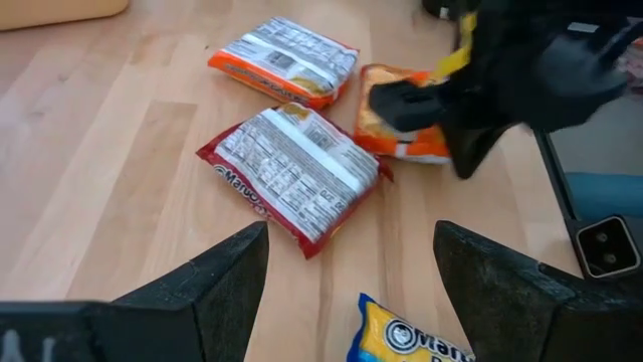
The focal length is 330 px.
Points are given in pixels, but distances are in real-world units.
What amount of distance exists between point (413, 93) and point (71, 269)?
285 millimetres

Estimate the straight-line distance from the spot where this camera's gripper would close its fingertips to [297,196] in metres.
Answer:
0.16

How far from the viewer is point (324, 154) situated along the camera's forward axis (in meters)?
0.28

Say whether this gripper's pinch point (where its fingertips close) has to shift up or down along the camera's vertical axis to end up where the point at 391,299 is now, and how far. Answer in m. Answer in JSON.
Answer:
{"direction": "down", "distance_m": 0.071}

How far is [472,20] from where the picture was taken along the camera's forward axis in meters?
0.21

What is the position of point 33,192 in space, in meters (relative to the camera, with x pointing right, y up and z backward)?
(-0.245, -0.007, -0.272)

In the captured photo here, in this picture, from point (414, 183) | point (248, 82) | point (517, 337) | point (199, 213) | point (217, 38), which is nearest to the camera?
point (517, 337)

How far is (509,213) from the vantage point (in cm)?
30.5

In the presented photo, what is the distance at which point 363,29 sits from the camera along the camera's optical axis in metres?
0.43

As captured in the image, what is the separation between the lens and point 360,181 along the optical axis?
269mm

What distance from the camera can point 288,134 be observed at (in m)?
0.28

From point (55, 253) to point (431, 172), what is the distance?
32.8 centimetres

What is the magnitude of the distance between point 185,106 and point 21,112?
15.2 centimetres

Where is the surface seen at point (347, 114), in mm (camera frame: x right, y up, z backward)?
(25, 75, -349)

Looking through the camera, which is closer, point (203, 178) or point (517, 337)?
point (517, 337)

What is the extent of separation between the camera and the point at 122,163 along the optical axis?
29.4 centimetres

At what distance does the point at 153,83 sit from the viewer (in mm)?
347

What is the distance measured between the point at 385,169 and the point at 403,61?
181 millimetres

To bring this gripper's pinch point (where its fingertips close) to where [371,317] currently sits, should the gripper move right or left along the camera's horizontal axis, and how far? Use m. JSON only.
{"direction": "right", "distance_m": 0.022}

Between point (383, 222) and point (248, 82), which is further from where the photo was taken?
point (248, 82)

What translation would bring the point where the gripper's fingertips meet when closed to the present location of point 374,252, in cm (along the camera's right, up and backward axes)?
(3.2, -3.9, -16.4)

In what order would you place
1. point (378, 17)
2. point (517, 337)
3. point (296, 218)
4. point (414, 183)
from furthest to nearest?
point (378, 17) > point (414, 183) > point (296, 218) > point (517, 337)

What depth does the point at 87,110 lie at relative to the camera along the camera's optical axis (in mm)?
321

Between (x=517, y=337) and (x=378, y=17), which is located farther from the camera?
(x=378, y=17)

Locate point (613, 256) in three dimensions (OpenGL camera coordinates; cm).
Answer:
(22.9, -5.8, -25.5)

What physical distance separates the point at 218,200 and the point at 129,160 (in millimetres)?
95

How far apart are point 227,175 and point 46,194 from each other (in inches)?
6.07
